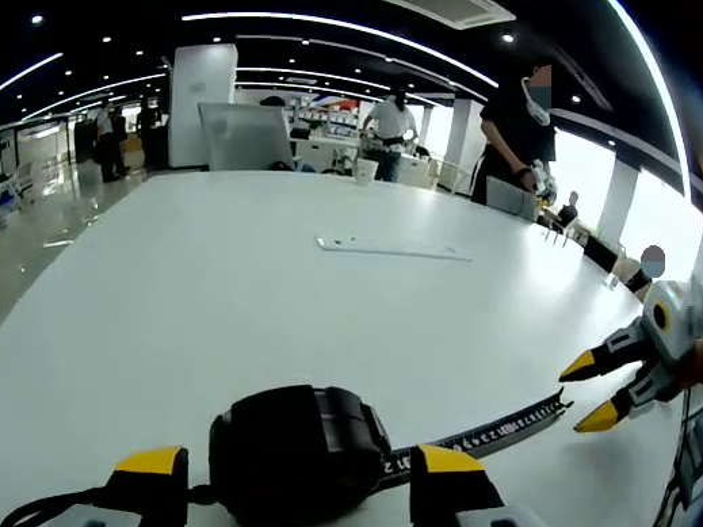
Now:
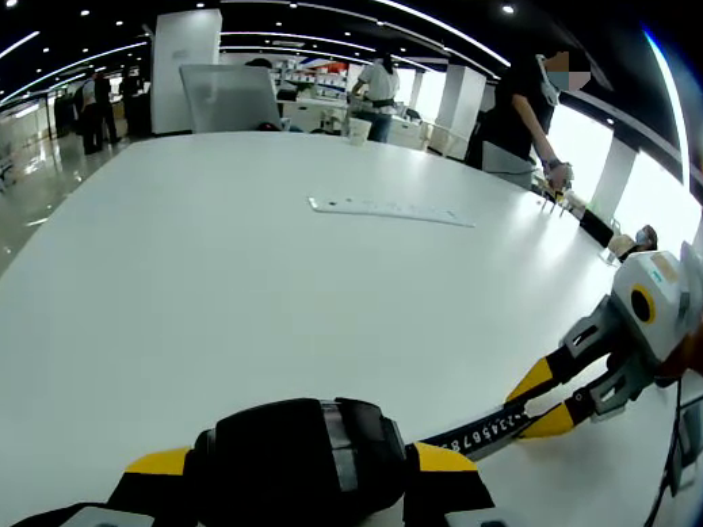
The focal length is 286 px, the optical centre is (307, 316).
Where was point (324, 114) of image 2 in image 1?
[336, 153]
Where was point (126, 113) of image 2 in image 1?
[144, 144]
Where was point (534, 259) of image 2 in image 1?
[534, 289]
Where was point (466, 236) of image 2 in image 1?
[466, 270]
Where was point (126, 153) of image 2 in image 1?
[144, 188]
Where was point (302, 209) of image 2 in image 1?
[310, 247]
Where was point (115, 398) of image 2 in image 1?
[132, 408]
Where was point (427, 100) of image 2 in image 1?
[435, 136]
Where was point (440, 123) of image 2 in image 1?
[449, 160]
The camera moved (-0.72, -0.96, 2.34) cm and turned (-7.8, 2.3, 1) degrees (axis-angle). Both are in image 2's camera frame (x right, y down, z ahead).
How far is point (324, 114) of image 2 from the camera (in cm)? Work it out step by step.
In image 1: (336, 153)
Lens distortion: too large to triangulate
Depth ≈ 245.3 cm
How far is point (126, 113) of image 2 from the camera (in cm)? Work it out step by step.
In image 1: (144, 144)
Lens distortion: too large to triangulate
Depth ≈ 332.1 cm
